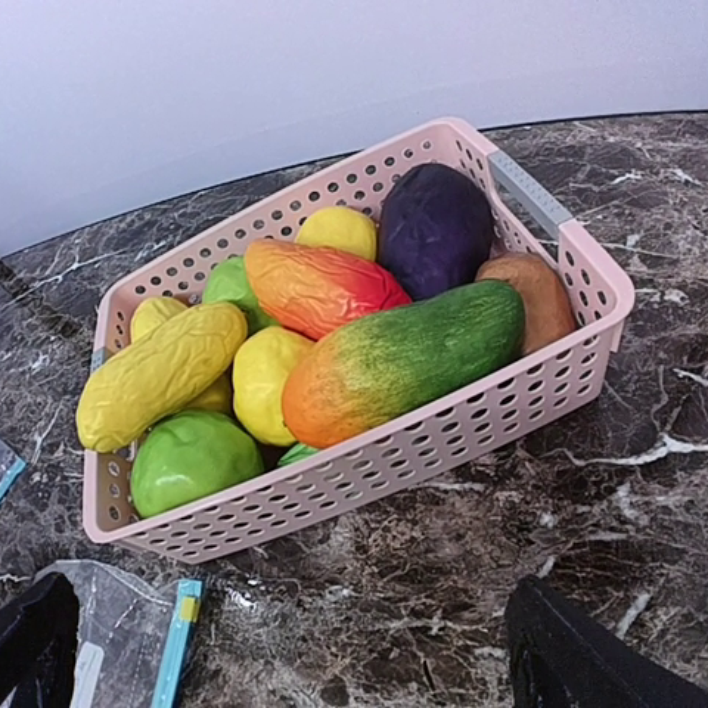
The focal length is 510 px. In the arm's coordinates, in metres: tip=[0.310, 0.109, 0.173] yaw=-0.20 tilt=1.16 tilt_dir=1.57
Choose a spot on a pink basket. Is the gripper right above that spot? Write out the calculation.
Pink basket: at (552, 382)
Where the gripper would land: (433, 653)
Error right in the picture: about 0.082 m
Error up in the picture: about 0.106 m
Picture right, in the arm's axes = (cos(yaw), sin(yaw)) = (cos(-0.20), sin(-0.20)) = (0.980, -0.199)
Picture up, in the arm's axes = (-sin(yaw), cos(yaw)) = (0.199, 0.980)
Move = error right * picture right + error up * picture up = 0.082 * (0.980, -0.199) + 0.106 * (0.199, 0.980) = (0.101, 0.088) m
Target = tip + move = (0.310, 0.109) + (0.101, 0.088) = (0.411, 0.197) m
Length of the move = sqrt(0.101^2 + 0.088^2) = 0.134 m
Lined up (within 0.02 m)? 0.134 >= 0.02, so no
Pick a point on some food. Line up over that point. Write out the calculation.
Food: at (391, 362)
Where the gripper would land: (433, 653)
Error right in the picture: about 0.014 m (measured in the arm's xy plane; from this camera angle, the point appears left of the landing spot)
Error up in the picture: about 0.107 m
Picture right, in the arm's axes = (cos(yaw), sin(yaw)) = (cos(-0.20), sin(-0.20)) = (0.980, -0.199)
Picture up, in the arm's axes = (-sin(yaw), cos(yaw)) = (0.199, 0.980)
Move = error right * picture right + error up * picture up = 0.014 * (0.980, -0.199) + 0.107 * (0.199, 0.980) = (0.035, 0.102) m
Target = tip + move = (0.310, 0.109) + (0.035, 0.102) = (0.345, 0.211) m
Length of the move = sqrt(0.035^2 + 0.102^2) = 0.108 m
Lined up to begin with (within 0.02 m)? 0.108 >= 0.02, so no
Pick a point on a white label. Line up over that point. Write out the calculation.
White label: at (90, 655)
Where the gripper would land: (433, 653)
Error right in the picture: about -0.197 m
Error up in the picture: about -0.003 m
Picture right, in the arm's axes = (cos(yaw), sin(yaw)) = (cos(-0.20), sin(-0.20)) = (0.980, -0.199)
Picture up, in the arm's axes = (-sin(yaw), cos(yaw)) = (0.199, 0.980)
Move = error right * picture right + error up * picture up = -0.197 * (0.980, -0.199) + (-0.003) * (0.199, 0.980) = (-0.194, 0.036) m
Target = tip + move = (0.310, 0.109) + (-0.194, 0.036) = (0.116, 0.145) m
Length of the move = sqrt((-0.194)^2 + 0.036^2) = 0.197 m
Lined up to begin with (within 0.02 m)? 0.197 >= 0.02, so no
